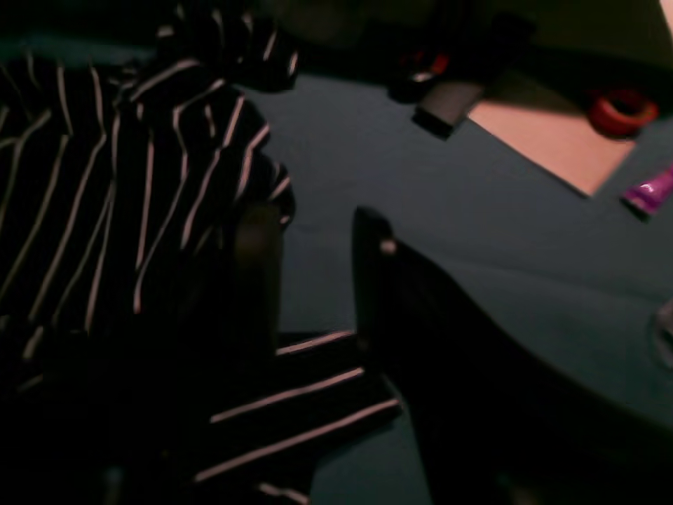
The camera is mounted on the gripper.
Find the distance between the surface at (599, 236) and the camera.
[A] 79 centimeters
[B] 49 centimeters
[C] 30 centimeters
C
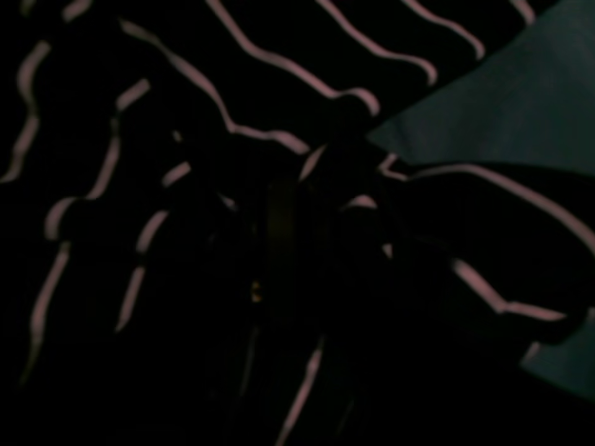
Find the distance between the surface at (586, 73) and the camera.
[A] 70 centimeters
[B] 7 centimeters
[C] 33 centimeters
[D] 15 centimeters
D
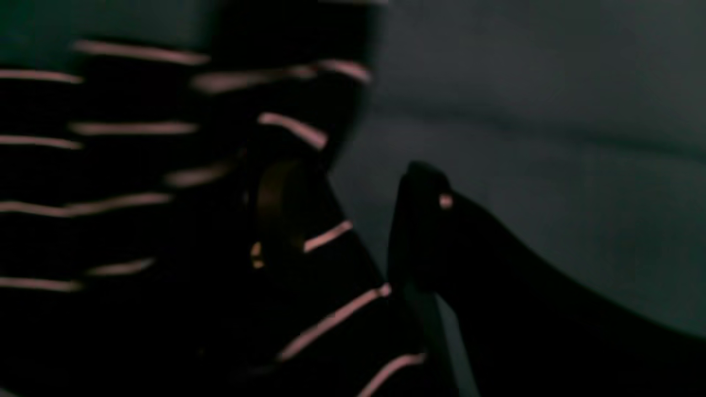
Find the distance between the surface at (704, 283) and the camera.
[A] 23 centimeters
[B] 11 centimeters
B
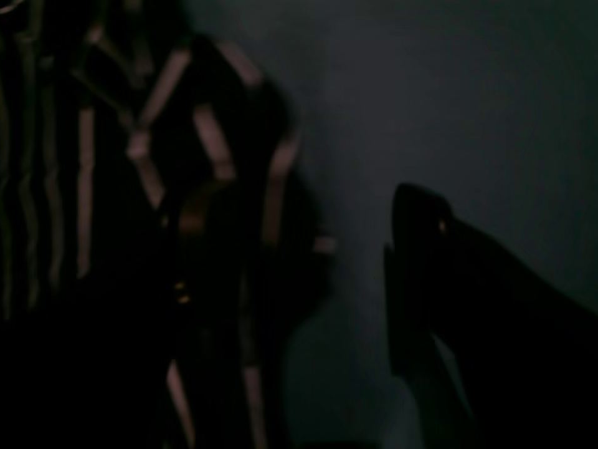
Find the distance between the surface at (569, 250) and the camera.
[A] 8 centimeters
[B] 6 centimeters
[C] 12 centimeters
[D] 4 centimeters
C
